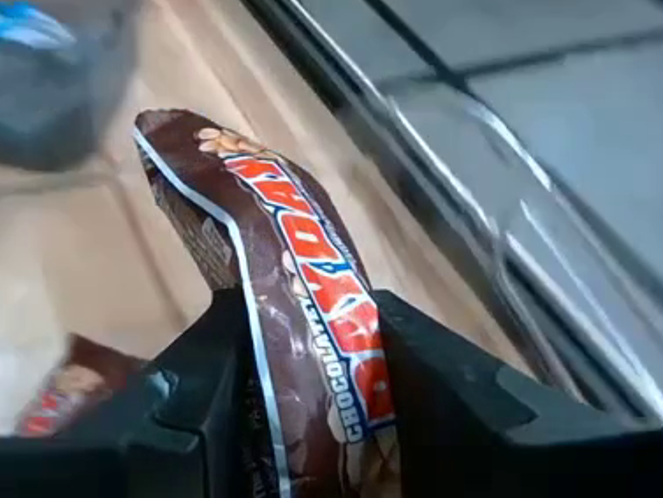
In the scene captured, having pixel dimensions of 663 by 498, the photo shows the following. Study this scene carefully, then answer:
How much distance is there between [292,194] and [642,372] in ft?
0.72

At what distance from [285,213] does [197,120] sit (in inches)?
1.37

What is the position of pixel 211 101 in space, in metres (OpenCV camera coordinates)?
(-0.073, -0.090, 0.341)

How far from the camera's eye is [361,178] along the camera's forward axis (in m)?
0.33

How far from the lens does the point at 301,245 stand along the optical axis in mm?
96

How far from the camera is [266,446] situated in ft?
0.27

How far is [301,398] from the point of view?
84mm

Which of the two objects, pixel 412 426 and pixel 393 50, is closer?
pixel 412 426

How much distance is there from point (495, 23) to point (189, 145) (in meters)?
2.30

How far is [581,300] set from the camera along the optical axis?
27.6cm

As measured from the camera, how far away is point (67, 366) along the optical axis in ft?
0.67

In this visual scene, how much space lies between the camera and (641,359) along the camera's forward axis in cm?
26.9

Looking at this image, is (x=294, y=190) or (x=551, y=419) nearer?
(x=551, y=419)

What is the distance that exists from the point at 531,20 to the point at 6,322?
236.9cm

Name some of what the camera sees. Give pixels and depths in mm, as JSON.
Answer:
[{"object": "dark brown candy bar", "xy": [294, 291], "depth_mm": 91}]

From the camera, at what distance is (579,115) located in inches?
74.63

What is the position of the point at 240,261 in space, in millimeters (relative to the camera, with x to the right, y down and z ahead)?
(-15, 2, 92)

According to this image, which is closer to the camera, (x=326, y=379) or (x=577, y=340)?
(x=326, y=379)
